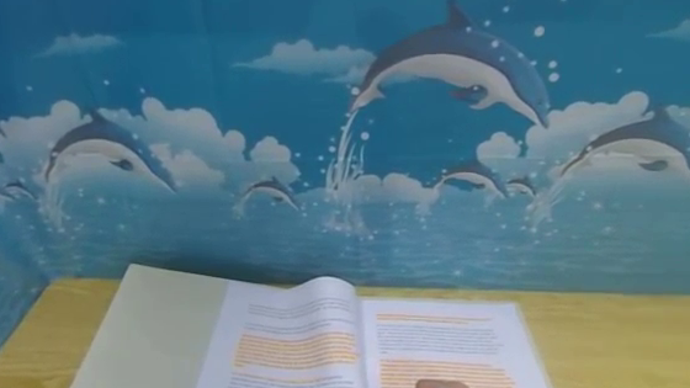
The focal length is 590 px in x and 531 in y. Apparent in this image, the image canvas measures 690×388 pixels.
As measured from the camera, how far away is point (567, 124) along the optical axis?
60.7 centimetres

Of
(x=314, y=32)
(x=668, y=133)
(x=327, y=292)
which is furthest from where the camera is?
(x=327, y=292)

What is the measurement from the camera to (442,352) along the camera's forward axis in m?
0.688

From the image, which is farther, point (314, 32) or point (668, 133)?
point (668, 133)

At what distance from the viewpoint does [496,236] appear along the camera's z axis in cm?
71.8

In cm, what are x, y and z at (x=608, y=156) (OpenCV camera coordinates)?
(27.8, -4.5, 63.4)

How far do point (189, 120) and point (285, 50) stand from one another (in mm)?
142

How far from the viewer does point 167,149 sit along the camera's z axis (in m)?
0.644

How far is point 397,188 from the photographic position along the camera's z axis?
673 mm

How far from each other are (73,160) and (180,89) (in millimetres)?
175

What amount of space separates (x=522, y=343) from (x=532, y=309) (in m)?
0.073

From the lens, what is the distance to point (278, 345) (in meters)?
0.674

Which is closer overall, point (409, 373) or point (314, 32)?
point (314, 32)

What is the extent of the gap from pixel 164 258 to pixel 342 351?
287mm

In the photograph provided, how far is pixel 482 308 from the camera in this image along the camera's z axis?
0.762 meters

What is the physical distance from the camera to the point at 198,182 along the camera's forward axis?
667 mm

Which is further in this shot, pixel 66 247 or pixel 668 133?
pixel 66 247

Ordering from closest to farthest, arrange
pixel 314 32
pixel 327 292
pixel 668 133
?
pixel 314 32, pixel 668 133, pixel 327 292

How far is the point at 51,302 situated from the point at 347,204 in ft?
1.384

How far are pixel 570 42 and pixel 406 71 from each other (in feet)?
0.497

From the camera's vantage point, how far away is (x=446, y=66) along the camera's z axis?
0.567 m

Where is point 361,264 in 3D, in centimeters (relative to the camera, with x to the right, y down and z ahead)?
(2.0, 10.1, 76.2)

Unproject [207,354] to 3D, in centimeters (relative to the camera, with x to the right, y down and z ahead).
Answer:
(-15.1, 19.5, 64.2)
